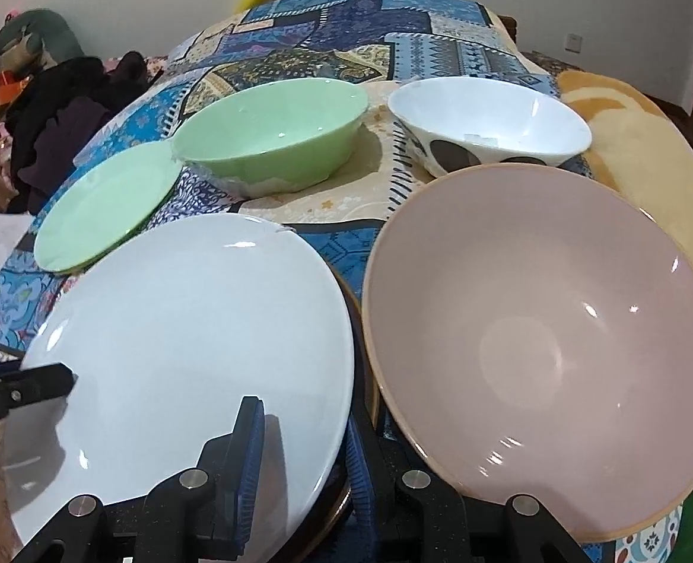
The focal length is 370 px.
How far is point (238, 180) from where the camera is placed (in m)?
0.214

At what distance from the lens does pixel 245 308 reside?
0.475 feet

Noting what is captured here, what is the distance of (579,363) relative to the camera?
0.458 ft

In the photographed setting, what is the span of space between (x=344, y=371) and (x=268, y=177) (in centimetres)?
14.2

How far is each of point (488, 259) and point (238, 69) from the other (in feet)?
1.297

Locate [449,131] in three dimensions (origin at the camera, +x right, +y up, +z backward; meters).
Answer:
(0.083, 0.118, -0.266)

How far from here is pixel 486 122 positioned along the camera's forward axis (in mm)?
262

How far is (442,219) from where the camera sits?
153 mm

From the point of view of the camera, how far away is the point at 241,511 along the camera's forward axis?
0.211ft

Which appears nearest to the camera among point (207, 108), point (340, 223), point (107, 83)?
point (340, 223)

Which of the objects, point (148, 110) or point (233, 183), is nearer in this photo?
point (233, 183)

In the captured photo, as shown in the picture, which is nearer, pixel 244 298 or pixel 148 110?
pixel 244 298

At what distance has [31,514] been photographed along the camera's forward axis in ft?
0.291

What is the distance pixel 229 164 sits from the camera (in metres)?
0.198

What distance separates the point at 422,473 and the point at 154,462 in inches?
3.97

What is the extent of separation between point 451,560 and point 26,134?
871mm

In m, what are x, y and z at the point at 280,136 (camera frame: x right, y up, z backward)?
(-0.051, 0.122, -0.286)
